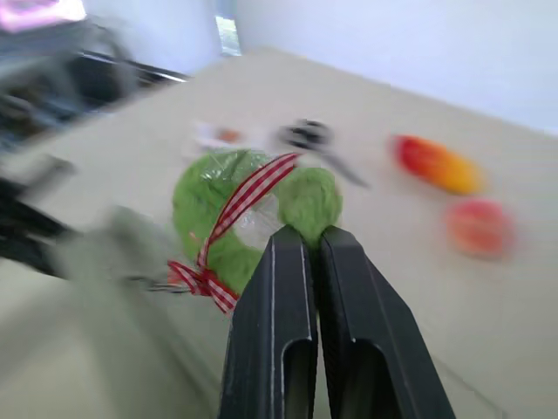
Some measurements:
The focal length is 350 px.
Q1. how far away is the spot at (234, 169) from the camera in this shot
[a] 7.9 centimeters
[b] 28.3 centimeters
[c] 4.2 centimeters
[d] 15.0 centimeters
A1. d

Q2. how far away is the keychain seen at (252, 215) from the camera in this shot
[a] 28.7 centimeters
[b] 13.1 centimeters
A2. b

Q3. how far away is the spot at (338, 297) from the camera in this shot
[a] 9.8 centimeters
[b] 4.4 centimeters
[c] 6.6 centimeters
[d] 14.6 centimeters
A3. c

Q4. how far away is the spot at (289, 289) from the camera in this shot
[a] 15.7 centimeters
[b] 6.5 centimeters
[c] 10.1 centimeters
[d] 24.5 centimeters
A4. b

Q5. how far away is the spot at (201, 265) from the camera in this shot
[a] 14.0 centimeters
[b] 20.8 centimeters
A5. a

Q6. how far away is the spot at (292, 195) from the camera in this shot
[a] 9.8 centimeters
[b] 20.6 centimeters
A6. a

